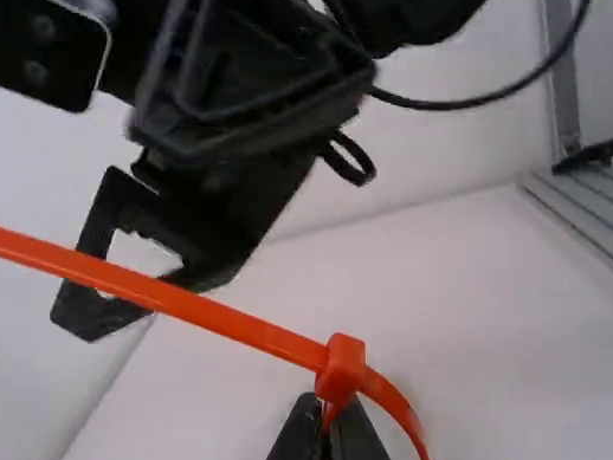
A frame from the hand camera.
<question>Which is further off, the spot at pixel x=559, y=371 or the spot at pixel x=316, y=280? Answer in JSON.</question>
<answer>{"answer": "spot at pixel x=316, y=280"}</answer>
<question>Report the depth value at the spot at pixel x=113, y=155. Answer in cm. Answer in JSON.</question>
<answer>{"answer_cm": 84.9}</answer>
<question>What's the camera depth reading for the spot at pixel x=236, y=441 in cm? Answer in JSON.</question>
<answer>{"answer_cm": 46.9}</answer>
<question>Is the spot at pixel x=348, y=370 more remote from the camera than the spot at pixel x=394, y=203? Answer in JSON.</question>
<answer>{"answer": false}</answer>
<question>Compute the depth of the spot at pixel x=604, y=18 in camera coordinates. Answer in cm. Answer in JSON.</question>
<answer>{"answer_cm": 71.8}</answer>
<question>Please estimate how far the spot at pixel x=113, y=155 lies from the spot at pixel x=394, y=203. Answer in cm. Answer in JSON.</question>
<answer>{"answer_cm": 53.7}</answer>
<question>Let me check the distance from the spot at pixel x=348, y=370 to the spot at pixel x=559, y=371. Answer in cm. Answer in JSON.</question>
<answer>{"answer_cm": 42.6}</answer>
